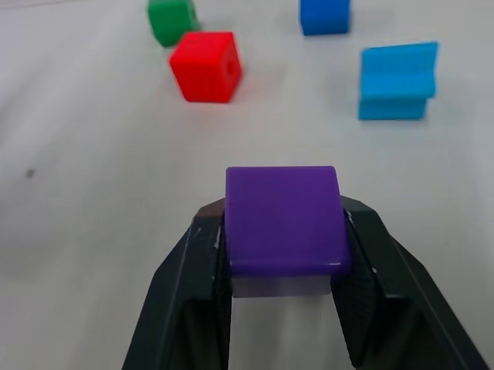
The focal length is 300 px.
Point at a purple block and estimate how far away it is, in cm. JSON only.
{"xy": [282, 218], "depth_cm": 7.3}
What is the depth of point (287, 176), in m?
0.08
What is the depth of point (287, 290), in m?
0.08
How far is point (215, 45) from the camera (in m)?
0.17
